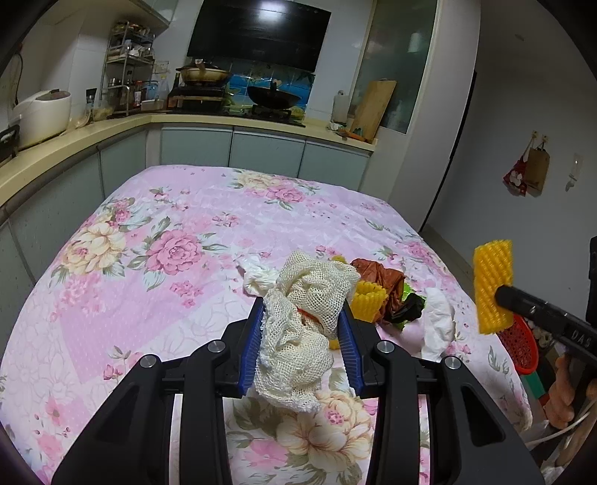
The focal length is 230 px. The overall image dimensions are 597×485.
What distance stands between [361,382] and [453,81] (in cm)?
129.0

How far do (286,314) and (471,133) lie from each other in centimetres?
263.3

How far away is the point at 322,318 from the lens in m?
0.104

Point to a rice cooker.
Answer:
(41, 112)

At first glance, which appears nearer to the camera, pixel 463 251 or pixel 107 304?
pixel 107 304

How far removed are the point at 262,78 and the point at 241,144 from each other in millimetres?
699

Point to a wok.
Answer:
[274,99]

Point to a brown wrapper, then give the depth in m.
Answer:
[384,275], 0.227 m

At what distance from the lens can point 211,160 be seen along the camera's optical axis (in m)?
1.015

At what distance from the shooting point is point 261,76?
1230 millimetres

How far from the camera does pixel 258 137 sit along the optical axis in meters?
1.002

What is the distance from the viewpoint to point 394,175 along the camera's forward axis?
99.2 cm

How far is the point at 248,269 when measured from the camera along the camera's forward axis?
0.255 m

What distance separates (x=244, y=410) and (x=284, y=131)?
111.7 cm

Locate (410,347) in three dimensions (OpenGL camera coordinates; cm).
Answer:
(11.9, -10.5, -20.5)

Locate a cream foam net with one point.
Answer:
(302,324)

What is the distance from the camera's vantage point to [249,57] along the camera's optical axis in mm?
1057

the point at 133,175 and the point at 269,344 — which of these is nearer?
the point at 269,344

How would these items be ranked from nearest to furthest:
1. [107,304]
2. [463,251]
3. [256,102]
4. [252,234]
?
[107,304]
[252,234]
[256,102]
[463,251]

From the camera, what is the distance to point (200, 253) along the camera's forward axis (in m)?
0.268

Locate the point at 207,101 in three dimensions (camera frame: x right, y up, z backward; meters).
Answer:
(-0.489, 0.787, -0.987)

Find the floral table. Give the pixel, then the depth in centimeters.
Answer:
(156, 268), 22.7 centimeters
